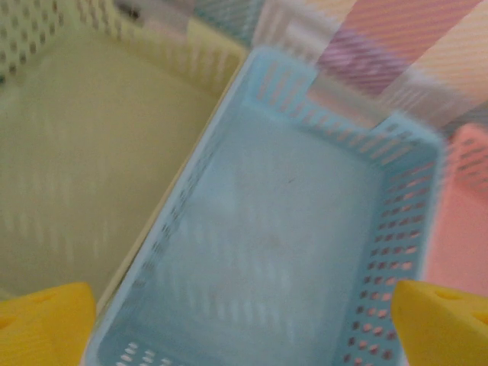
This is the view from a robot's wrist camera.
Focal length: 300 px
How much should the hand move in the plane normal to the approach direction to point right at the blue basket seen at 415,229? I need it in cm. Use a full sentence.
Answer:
To center the blue basket seen at 415,229 on the tool axis, the gripper moves 16.2 cm right and 8.6 cm down.
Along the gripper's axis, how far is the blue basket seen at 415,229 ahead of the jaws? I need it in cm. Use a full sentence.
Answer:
The along-axis distance from the fingertips to the blue basket seen at 415,229 works out to 16.1 cm.
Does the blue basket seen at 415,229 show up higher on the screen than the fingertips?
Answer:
Yes.
